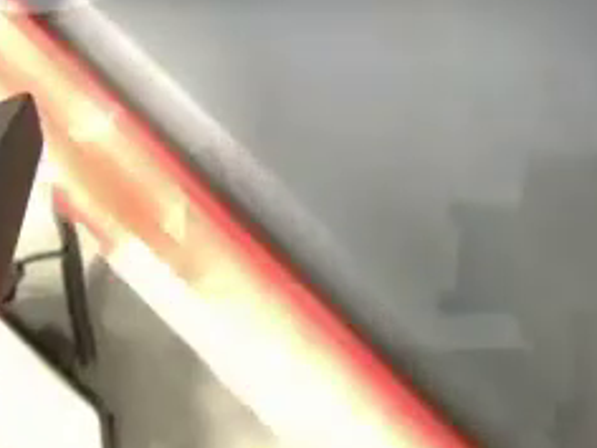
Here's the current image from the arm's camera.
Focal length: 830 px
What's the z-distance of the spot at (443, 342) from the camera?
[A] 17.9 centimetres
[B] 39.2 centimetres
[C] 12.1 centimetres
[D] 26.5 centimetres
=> A
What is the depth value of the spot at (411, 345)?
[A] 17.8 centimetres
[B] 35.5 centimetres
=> A
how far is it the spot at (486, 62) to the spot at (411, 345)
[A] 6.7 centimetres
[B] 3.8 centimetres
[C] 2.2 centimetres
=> A
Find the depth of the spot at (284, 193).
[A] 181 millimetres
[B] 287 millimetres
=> A
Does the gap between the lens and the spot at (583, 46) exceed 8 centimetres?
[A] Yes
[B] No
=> A
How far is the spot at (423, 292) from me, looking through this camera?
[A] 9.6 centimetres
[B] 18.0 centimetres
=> B
